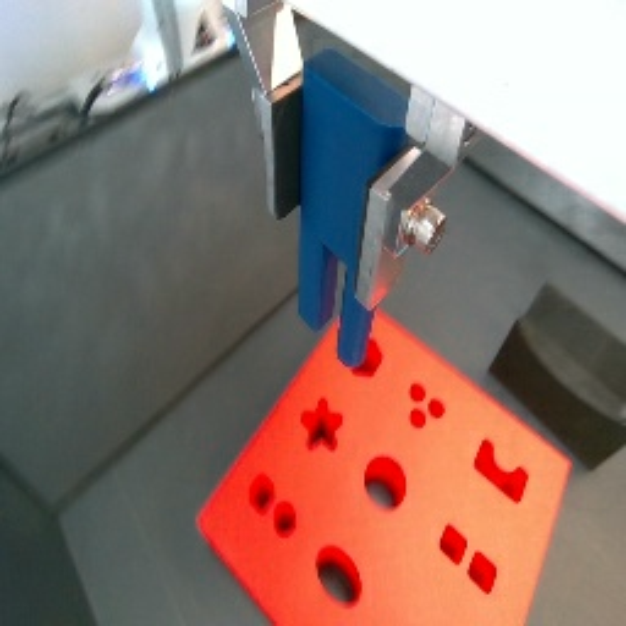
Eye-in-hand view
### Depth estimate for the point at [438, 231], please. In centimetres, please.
10.7

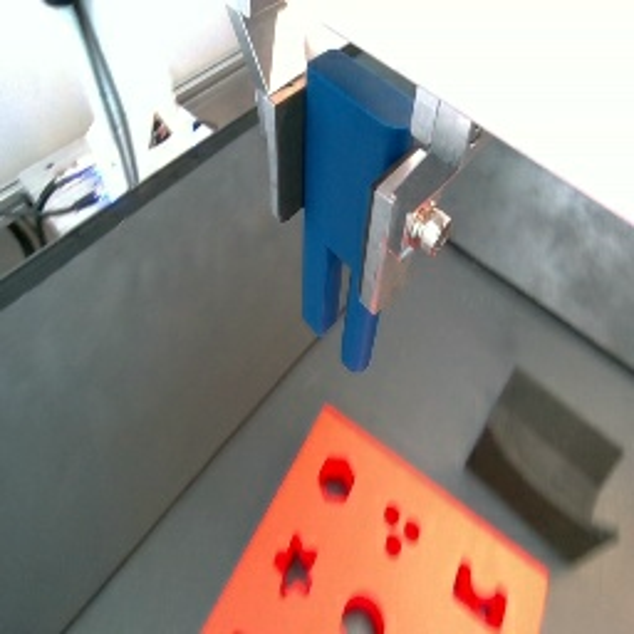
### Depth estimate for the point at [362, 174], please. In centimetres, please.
12.4

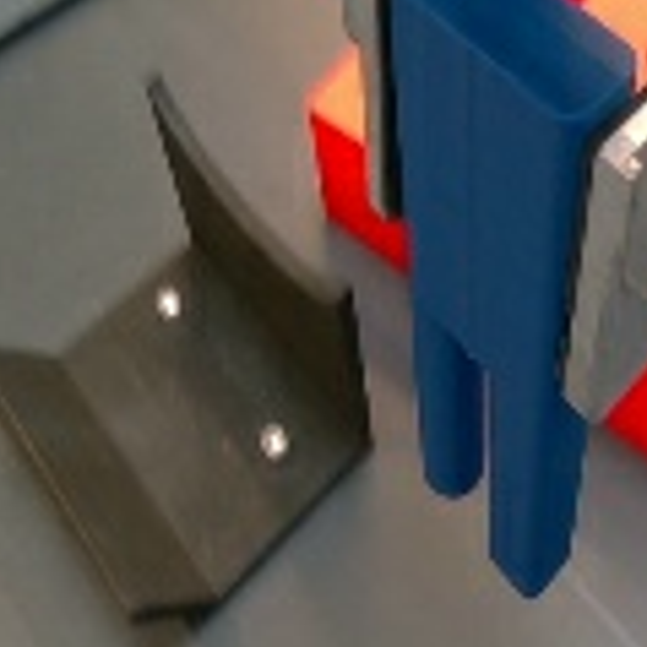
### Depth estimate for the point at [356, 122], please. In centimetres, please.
36.5

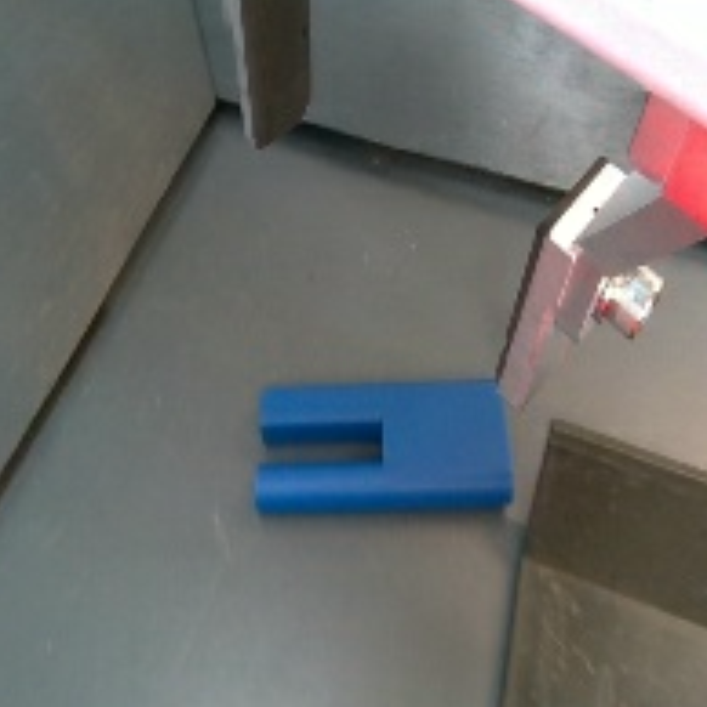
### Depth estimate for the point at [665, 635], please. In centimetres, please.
20.0

